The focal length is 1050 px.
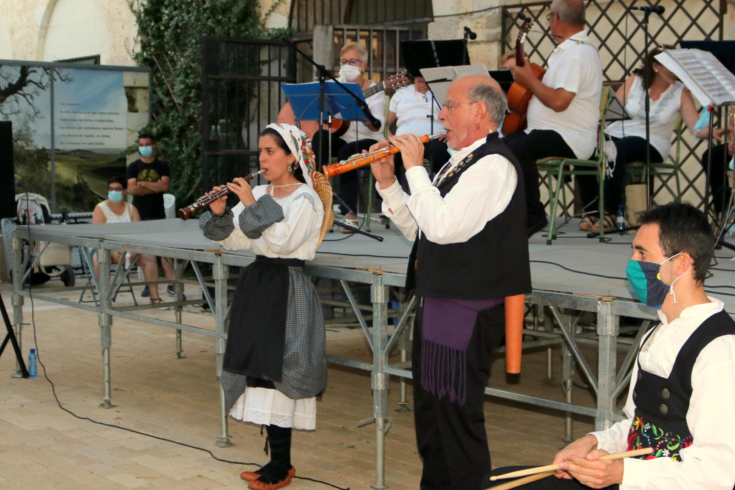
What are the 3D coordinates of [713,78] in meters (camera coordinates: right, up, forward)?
(1.76, 0.85, 5.26)

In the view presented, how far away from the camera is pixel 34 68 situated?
13.3m

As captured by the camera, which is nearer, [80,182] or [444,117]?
[444,117]

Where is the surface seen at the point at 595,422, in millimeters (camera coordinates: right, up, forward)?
(926, -720, 4223)

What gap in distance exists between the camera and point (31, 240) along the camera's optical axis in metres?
7.89

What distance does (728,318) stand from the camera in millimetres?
2888

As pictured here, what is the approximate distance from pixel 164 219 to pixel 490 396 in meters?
4.12

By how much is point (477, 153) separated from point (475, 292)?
0.53 metres

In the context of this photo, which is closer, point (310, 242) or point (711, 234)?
point (711, 234)

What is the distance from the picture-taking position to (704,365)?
110 inches

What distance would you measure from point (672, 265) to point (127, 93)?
12.3 meters

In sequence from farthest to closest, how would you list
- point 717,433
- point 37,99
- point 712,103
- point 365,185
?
point 37,99 → point 365,185 → point 712,103 → point 717,433

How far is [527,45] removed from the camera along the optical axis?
1091cm

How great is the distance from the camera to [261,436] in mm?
6424

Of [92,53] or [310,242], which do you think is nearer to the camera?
[310,242]

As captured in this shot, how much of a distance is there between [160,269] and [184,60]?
11.0 feet

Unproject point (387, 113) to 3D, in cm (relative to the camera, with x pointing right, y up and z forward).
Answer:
(18, 116, 931)

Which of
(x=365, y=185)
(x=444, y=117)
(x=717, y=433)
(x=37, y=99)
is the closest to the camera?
(x=717, y=433)

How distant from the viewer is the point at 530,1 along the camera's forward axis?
35.1ft

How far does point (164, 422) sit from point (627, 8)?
19.3 feet

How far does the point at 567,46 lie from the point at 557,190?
0.88 meters

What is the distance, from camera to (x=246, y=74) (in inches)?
504

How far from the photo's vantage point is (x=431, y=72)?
6.00 meters
